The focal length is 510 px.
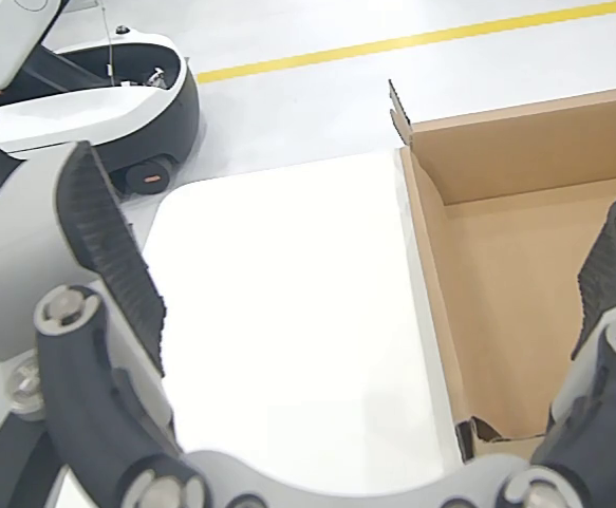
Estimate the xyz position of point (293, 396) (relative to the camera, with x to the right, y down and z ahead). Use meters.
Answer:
(-0.009, 0.091, 0.345)

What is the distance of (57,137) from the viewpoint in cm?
138.5

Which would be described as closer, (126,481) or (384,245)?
(126,481)

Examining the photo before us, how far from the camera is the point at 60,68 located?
1552 mm

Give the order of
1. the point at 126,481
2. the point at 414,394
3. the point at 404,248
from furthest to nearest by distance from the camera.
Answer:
the point at 404,248 → the point at 414,394 → the point at 126,481

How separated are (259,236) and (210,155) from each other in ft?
4.476

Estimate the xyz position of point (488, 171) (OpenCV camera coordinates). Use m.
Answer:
(0.143, -0.064, 0.387)

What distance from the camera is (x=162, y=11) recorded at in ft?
8.951

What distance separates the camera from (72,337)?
0.085 m

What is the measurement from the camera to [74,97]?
58.16 inches

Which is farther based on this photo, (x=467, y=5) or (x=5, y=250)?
(x=467, y=5)

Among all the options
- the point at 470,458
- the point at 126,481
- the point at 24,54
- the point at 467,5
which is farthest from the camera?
the point at 467,5

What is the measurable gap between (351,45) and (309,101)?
0.415 m

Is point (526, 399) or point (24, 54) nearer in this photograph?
point (526, 399)

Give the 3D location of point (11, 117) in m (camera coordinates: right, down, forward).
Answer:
(-0.851, -0.386, 1.450)

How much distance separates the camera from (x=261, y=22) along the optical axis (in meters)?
2.347

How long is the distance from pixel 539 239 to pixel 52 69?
1.625 m

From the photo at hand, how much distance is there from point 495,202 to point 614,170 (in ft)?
0.323

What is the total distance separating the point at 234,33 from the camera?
7.659 ft

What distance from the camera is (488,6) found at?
1986mm

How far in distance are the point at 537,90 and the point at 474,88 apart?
0.208 meters

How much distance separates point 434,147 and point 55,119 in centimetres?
133.8

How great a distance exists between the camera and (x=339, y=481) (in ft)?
0.998
